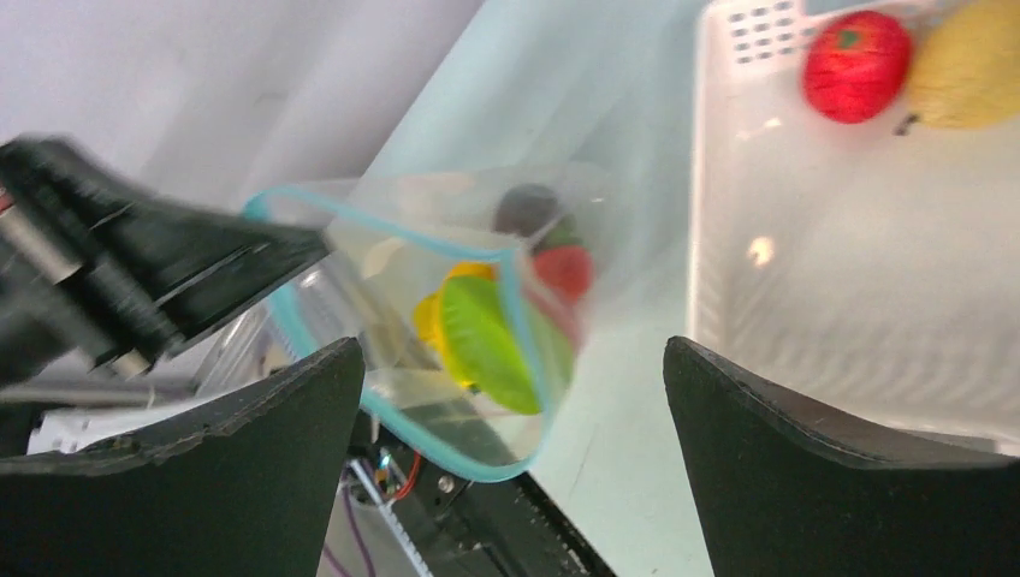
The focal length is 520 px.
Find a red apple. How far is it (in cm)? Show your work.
Position in the image: (861, 48)
Edges: (809, 50), (903, 82)
Apparent span = √((903 - 809)² + (82 - 50)²) = 99 px
Physical span ≈ 6.1 cm
Distance from the camera = focal length · physical span / apparent span = 520 · 6.1 / 99 = 32.0 cm
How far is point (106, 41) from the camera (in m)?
0.442
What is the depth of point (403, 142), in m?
0.610
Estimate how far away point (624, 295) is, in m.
0.435
